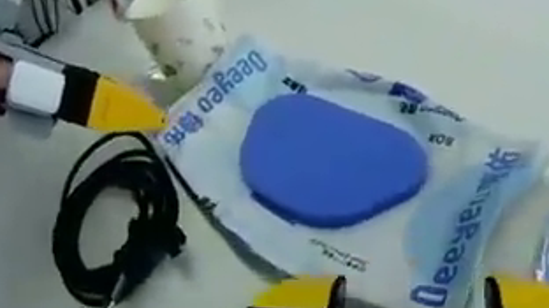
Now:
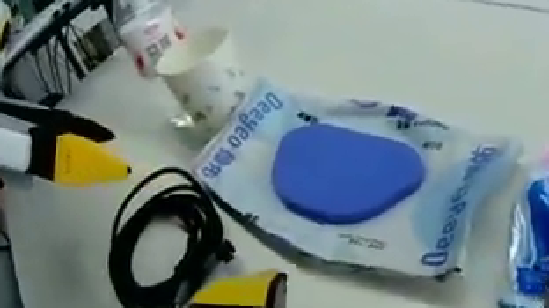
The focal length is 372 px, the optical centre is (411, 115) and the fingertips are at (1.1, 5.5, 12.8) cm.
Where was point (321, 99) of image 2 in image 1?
[312, 65]
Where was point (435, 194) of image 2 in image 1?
[438, 205]
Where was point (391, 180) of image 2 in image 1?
[385, 178]
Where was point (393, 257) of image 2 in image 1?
[376, 285]
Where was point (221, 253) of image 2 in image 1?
[170, 243]
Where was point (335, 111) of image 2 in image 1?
[327, 81]
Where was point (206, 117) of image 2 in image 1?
[177, 72]
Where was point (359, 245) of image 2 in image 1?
[334, 260]
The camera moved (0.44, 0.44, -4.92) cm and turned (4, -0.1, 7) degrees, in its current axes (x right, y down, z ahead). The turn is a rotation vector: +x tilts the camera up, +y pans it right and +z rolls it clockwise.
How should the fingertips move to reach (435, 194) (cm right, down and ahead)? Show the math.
Match in image 1: (438, 205)
Lens distortion: small
Corrected for the turn = (438, 205) rotated by (-4, 0.1, -7) degrees = (452, 229)
Shift in y = 229 − 194 = 35 px
Pixels from centre = 229 − 115 = 114 px
Depth = (focal length × move down − pixels from centre × move ahead) ÷ shift = (372 × 0.44 − 114 × (-4.92)) ÷ 35 = (163.68 − (-560.88)) ÷ 35 = 724.56 ÷ 35 = 20.7 cm
Right of the camera = (x − centre x) × depth ÷ focal length = (435 − 411) × 20.7 ÷ 372 = 1.3 cm
Down from the camera = (y − centre y) × depth ÷ focal length = (194 − 115) × 20.7 ÷ 372 = 4.4 cm
Offset = (right, down, depth) − fingertips = (1.3, 4.4, 20.7) − (1.1, 5.5, 12.8) = (0.2, -1.1, 7.9) cm
If I closed now, would that point be between the fingertips? no
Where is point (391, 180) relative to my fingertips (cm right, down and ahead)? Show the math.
Match in image 1: (385, 178)
Lens distortion: small
Corrected for the turn = (385, 178) rotated by (-4, 0.1, -7) degrees = (395, 208)
Shift in y = 208 − 180 = 28 px
Pixels from centre = 208 − 115 = 93 px
Depth = (focal length × move down − pixels from centre × move ahead) ÷ shift = (372 × 0.44 − 93 × (-4.92)) ÷ 28 = (163.68 − (-457.56)) ÷ 28 = 621.24 ÷ 28 = 22.2 cm
Right of the camera = (x − centre x) × depth ÷ focal length = (391 − 411) × 22.2 ÷ 372 = -1.2 cm
Down from the camera = (y − centre y) × depth ÷ focal length = (180 − 115) × 22.2 ÷ 372 = 3.9 cm
Offset = (right, down, depth) − fingertips = (-1.2, 3.9, 22.2) − (1.1, 5.5, 12.8) = (-2.3, -1.6, 9.4) cm
If I closed now, would that point be between the fingertips? no
